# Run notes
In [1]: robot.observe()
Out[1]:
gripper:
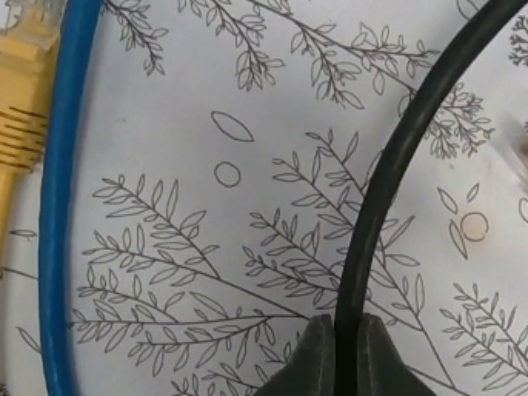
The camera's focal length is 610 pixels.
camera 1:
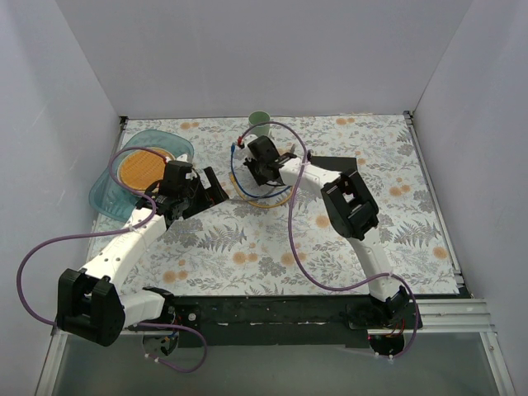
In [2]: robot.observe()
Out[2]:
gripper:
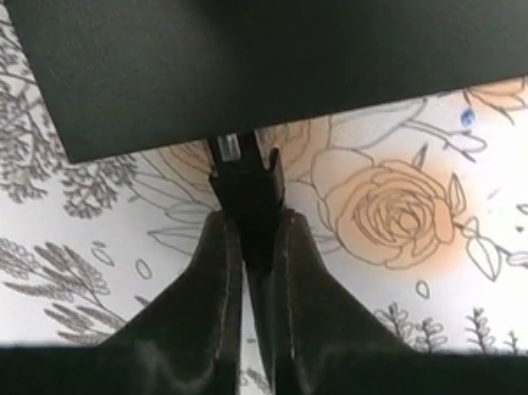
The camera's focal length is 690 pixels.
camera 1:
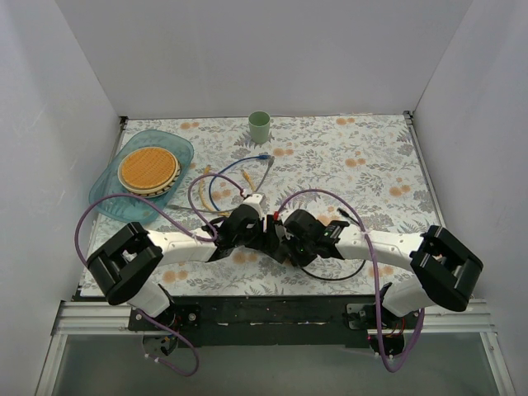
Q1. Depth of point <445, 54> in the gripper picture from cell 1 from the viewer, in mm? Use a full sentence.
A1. In camera coordinates, point <445, 54> in the gripper picture from cell 1 has a depth of 134 millimeters.

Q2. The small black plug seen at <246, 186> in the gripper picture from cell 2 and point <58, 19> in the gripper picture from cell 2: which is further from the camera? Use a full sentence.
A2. Of the small black plug seen at <246, 186> in the gripper picture from cell 2 and point <58, 19> in the gripper picture from cell 2, the more remote from the camera is the small black plug seen at <246, 186> in the gripper picture from cell 2.

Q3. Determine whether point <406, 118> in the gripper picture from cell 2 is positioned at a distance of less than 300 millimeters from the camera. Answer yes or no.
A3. Yes

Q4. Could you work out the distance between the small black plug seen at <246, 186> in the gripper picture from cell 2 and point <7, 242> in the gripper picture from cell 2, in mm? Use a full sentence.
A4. The distance of the small black plug seen at <246, 186> in the gripper picture from cell 2 from point <7, 242> in the gripper picture from cell 2 is about 67 millimeters.

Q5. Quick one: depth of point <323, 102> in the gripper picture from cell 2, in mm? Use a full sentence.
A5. Relative to the camera, point <323, 102> in the gripper picture from cell 2 sits at a depth of 114 millimeters.

